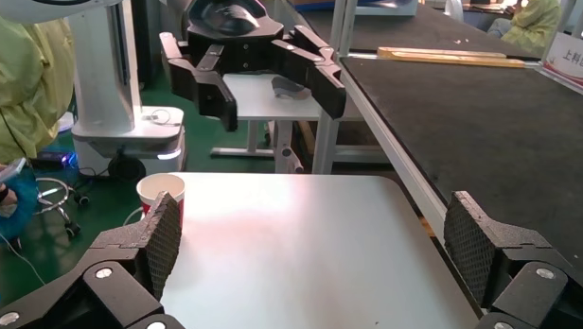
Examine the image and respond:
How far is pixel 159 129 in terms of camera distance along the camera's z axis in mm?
2247

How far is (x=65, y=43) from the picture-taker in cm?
169.5

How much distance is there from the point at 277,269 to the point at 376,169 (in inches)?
26.44

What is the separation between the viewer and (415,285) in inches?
27.20

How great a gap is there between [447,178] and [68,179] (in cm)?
213.8

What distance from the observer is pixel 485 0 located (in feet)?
15.66

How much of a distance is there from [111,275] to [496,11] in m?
5.23

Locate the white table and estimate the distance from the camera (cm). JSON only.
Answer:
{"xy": [307, 268], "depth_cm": 71.6}

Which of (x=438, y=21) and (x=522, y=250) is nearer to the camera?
(x=522, y=250)

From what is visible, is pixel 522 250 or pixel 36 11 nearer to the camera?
pixel 522 250

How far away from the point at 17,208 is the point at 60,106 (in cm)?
44.8

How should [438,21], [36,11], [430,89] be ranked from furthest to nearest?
[438,21]
[430,89]
[36,11]

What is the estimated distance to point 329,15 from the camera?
63.03 inches

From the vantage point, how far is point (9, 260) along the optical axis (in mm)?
1692

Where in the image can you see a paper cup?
(161, 185)

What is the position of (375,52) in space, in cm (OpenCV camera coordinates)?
(23.6, -31.6, 118.2)

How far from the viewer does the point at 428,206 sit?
1.872 feet

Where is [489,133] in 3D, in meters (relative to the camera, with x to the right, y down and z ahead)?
(0.347, -0.053, 0.729)

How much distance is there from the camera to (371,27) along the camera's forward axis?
1442mm
